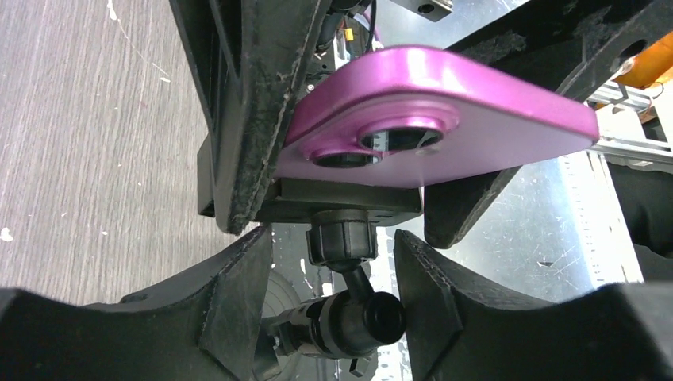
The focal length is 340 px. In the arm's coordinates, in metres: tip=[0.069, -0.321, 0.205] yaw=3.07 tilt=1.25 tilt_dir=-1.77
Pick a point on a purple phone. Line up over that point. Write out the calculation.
Purple phone: at (417, 119)
Where the gripper would land: (329, 233)
Offset right in the image ≈ -0.018 m, ignoring height (the point only appears right of the landing spot because of the viewpoint)
Offset up in the image ≈ -0.003 m
Image right, in the arm's axes = (cos(yaw), sin(yaw)) = (cos(3.07), sin(3.07)) = (-0.997, 0.072)
Image up, in the arm's axes = (-sin(yaw), cos(yaw)) = (-0.072, -0.997)
Move = offset right × image right + offset up × image up = -0.018 × (-0.997, 0.072) + (-0.003) × (-0.072, -0.997) = (0.018, 0.002) m
New position = tip + move = (0.069, -0.321) + (0.018, 0.002) = (0.087, -0.319) m
Length of the move = √(0.018² + 0.002²) = 0.018 m
Already lined up (within 0.02 m)? 0.018 < 0.02, so yes
